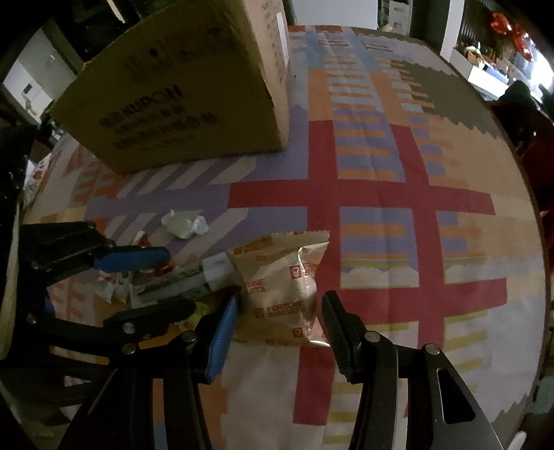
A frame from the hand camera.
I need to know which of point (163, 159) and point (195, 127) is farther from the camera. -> point (163, 159)
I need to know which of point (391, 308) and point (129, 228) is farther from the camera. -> point (129, 228)
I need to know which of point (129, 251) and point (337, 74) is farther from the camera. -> point (337, 74)
